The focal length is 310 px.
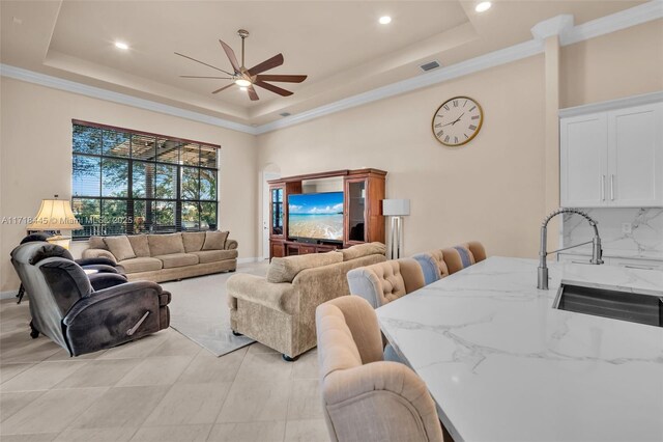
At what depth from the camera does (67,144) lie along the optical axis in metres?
5.08

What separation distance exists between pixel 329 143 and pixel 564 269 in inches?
187

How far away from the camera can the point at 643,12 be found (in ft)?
10.6

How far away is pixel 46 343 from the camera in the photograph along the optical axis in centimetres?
294

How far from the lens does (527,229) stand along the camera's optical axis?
394 centimetres

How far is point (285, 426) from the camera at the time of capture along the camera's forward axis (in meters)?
1.83

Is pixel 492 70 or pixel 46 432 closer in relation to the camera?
pixel 46 432

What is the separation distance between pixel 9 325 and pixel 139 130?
3845 mm

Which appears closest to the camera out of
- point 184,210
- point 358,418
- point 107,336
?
point 358,418

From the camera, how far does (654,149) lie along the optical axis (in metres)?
2.95

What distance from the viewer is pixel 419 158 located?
496 centimetres

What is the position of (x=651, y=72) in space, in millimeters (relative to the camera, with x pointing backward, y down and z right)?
(-3252, -1576, 3387)

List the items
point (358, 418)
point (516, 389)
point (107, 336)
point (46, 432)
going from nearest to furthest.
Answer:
1. point (358, 418)
2. point (516, 389)
3. point (46, 432)
4. point (107, 336)

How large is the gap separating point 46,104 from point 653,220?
8264 mm

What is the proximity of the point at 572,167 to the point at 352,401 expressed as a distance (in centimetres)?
398

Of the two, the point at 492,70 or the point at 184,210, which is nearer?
the point at 492,70

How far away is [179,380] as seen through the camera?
91.6 inches

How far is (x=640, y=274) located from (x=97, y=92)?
741 centimetres

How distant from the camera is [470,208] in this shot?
443 centimetres

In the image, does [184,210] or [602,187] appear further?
[184,210]

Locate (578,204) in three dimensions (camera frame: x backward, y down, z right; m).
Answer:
(-3.30, -0.17, 2.66)

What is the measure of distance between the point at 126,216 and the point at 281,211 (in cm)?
294

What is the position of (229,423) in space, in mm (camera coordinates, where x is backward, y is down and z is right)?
(-1855, 1225, -617)
